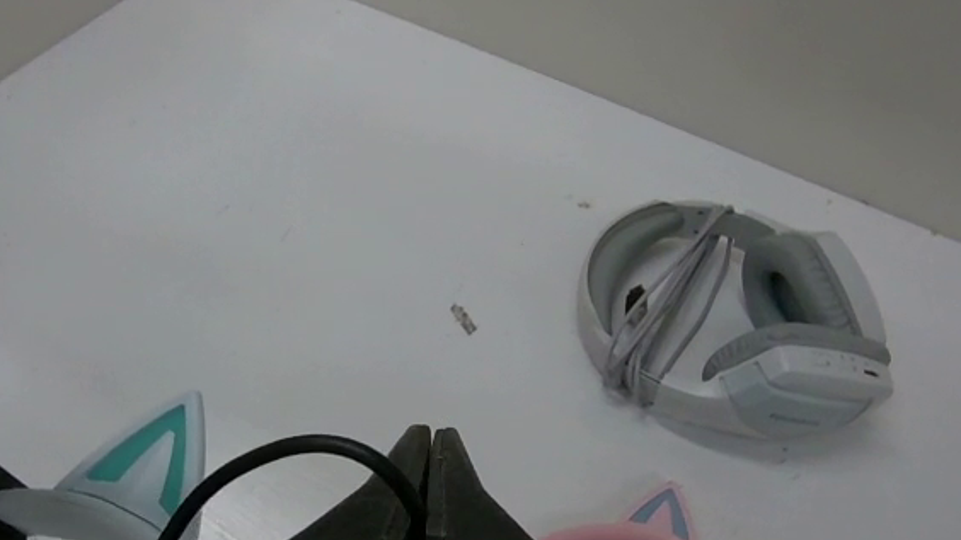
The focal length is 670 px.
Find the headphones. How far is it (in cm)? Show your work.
Pixel: (801, 377)
Edges: (580, 286), (890, 355)
Size in the image = sqrt((890 - 580)^2 + (355 - 286)^2) = 318 px
Physical size ≈ 21.1 cm
Distance = focal length * physical size / size in the image = 670 * 21.1 / 318 = 44.5 cm
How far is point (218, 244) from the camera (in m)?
0.565
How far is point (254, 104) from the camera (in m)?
0.656
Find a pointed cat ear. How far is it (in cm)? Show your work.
Pixel: (665, 513)
Edges: (659, 530), (675, 485)
Size in the image = sqrt((675 - 659)^2 + (530 - 485)^2) = 48 px
Physical size ≈ 3.2 cm
Distance = focal length * physical size / size in the image = 670 * 3.2 / 48 = 44.7 cm
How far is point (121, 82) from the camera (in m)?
0.666
